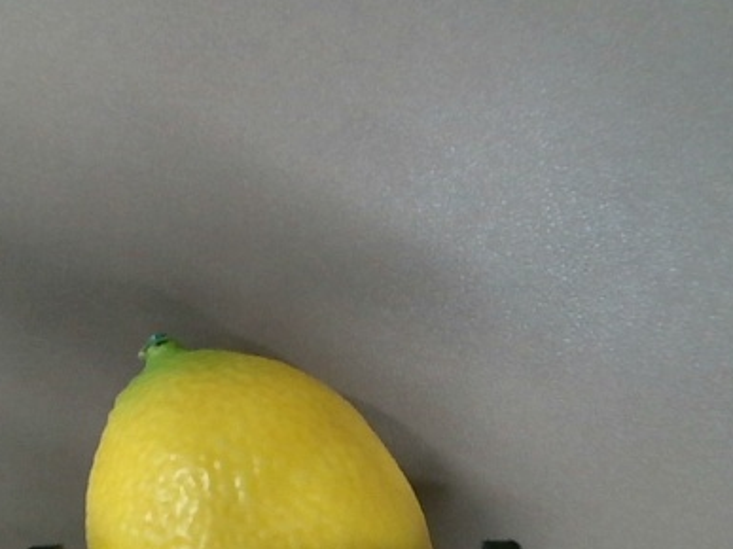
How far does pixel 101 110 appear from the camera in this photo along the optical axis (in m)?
0.17

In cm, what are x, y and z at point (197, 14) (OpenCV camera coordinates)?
(-3.9, -6.0, 16.9)

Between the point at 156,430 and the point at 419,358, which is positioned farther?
the point at 419,358

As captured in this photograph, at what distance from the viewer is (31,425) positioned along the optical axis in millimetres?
174

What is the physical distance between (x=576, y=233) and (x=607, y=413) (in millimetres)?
43

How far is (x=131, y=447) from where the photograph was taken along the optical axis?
0.440 ft

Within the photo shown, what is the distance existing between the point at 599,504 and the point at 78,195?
0.14m

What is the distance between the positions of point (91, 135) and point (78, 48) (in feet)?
0.07

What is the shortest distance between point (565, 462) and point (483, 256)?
5.2 cm

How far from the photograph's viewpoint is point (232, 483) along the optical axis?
126 millimetres

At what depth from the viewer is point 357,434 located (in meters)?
0.15

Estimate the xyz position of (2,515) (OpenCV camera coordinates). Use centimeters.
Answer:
(-9.0, 6.0, 17.5)

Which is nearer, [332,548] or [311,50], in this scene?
[332,548]

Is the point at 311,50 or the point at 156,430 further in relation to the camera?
the point at 311,50

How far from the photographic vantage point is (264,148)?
0.17 meters

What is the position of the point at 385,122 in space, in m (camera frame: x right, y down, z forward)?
(0.004, -0.035, 0.170)

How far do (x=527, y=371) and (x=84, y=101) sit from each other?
0.400ft

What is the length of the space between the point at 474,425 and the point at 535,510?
0.03 metres

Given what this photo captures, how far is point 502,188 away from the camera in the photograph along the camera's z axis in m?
0.17

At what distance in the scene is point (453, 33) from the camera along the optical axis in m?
0.17

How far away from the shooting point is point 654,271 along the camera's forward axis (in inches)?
6.75
